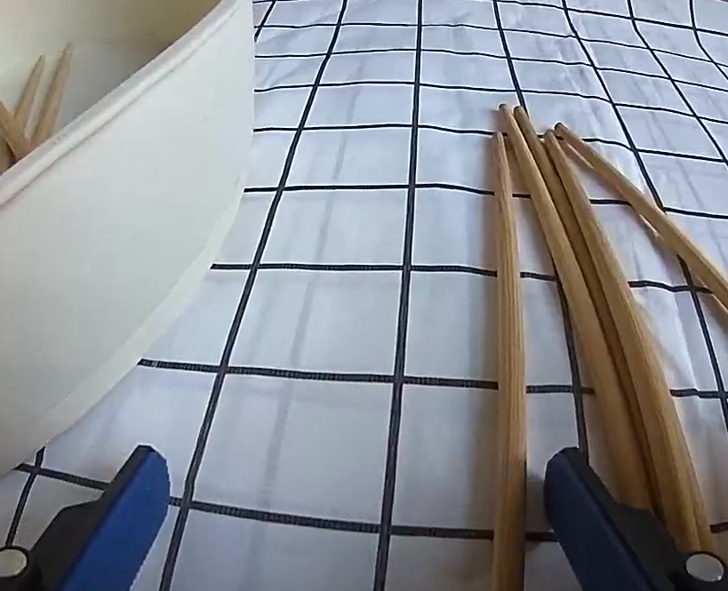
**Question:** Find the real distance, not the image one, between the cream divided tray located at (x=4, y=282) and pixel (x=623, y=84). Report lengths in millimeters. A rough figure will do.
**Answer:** about 272mm

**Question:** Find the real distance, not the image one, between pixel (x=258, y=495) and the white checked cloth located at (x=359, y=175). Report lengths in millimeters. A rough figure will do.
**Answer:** about 119mm

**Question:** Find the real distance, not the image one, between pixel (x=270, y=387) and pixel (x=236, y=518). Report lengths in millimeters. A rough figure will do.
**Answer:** about 36mm

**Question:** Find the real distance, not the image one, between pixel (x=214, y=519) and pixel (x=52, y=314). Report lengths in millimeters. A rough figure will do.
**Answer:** about 58mm

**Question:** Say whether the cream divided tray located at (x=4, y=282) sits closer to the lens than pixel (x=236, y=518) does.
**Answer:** yes

